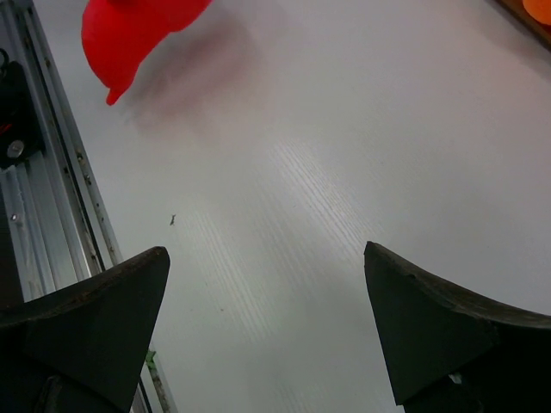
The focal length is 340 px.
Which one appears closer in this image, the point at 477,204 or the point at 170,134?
the point at 477,204

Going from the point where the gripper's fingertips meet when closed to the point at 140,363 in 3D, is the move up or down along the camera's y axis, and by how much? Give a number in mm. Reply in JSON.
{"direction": "down", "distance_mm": 35}

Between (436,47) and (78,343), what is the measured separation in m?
0.401

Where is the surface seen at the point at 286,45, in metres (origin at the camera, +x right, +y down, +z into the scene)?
(0.011, -0.199, 0.411)

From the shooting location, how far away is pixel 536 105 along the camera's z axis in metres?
0.306

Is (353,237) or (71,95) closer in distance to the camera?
(353,237)

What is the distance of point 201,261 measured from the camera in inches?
13.67

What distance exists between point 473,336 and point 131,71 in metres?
0.414

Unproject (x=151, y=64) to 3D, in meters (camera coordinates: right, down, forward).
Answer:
(-0.174, -0.200, 0.466)

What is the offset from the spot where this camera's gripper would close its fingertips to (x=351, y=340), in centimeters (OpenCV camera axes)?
(6.8, 9.1, 13.6)

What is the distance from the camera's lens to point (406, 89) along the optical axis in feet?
1.139

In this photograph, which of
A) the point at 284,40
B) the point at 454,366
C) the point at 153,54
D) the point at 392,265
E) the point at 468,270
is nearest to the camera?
the point at 454,366

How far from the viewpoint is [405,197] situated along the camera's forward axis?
31.2 centimetres

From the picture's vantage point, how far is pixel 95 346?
90mm

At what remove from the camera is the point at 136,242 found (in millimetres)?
376

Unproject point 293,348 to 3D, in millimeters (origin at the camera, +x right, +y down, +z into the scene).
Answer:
(14, 122, 296)

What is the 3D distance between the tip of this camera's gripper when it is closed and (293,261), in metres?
0.176

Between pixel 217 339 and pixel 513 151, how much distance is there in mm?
317

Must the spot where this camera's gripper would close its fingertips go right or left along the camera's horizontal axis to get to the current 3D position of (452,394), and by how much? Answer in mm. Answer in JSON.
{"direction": "right", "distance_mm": 44}

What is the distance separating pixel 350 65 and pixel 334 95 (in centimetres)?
4.0

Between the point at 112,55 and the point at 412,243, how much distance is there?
1.159 feet

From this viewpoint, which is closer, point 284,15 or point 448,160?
point 448,160

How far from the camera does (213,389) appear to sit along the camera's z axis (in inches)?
11.91

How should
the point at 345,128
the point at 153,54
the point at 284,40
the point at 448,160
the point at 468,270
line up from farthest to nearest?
the point at 153,54
the point at 284,40
the point at 345,128
the point at 448,160
the point at 468,270

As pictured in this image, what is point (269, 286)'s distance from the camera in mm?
320

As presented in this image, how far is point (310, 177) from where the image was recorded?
13.57 inches

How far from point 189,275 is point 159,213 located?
8.3 cm
